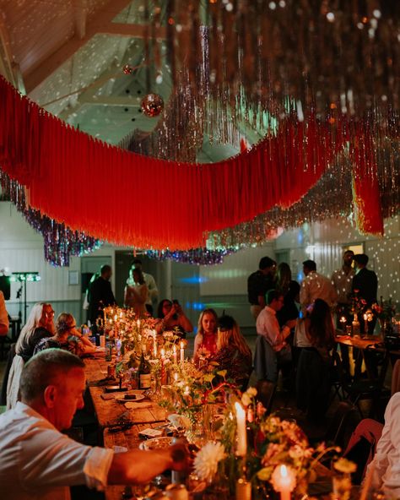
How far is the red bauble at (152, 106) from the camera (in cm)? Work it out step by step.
Opposite edges: (152, 93), (152, 117)
Actual span ≈ 23.0 cm
Span in pixels = 117 − 93 = 24 px
Focal length ≈ 540 px
Distance from the camera = focal length × actual span / span in pixels = 540 × 23.0 / 24 = 517.5 cm
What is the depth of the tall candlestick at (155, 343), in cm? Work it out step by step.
Opposite edges: (154, 330), (155, 357)
Actual span ≈ 22.6 cm
Span in pixels = √((155 − 154)² + (357 − 330)²) = 27 px
Distance from the camera = focal length × actual span / span in pixels = 540 × 22.6 / 27 = 452.0 cm
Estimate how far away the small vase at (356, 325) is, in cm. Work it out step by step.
Opposite edges: (355, 312), (356, 335)
Actual span ≈ 30.4 cm
Span in pixels = √((356 − 355)² + (335 − 312)²) = 23 px
Distance from the camera = focal length × actual span / span in pixels = 540 × 30.4 / 23 = 713.7 cm
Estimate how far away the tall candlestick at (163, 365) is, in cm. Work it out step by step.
Opposite edges: (163, 348), (163, 385)
Actual span ≈ 26.1 cm
Span in pixels = 385 − 348 = 37 px
Distance from the camera = focal length × actual span / span in pixels = 540 × 26.1 / 37 = 380.9 cm
